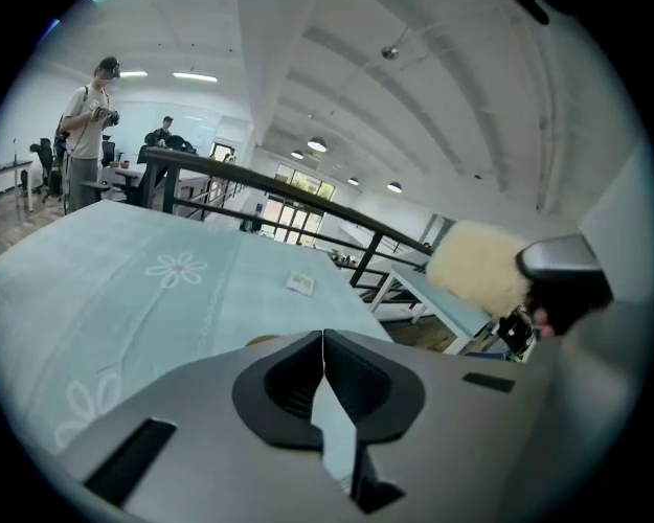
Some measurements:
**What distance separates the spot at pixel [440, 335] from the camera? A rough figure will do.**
The camera is 83 in from the spot at pixel [440, 335].

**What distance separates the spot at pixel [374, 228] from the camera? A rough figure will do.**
The camera is 44 in from the spot at pixel [374, 228].

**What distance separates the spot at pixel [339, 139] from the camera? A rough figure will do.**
The camera is 188 in from the spot at pixel [339, 139].

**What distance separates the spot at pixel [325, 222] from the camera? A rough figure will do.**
The camera is 277 in from the spot at pixel [325, 222].

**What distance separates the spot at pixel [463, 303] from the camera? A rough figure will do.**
The camera is 44 in from the spot at pixel [463, 303].

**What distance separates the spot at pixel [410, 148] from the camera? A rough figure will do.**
The camera is 150 in from the spot at pixel [410, 148].

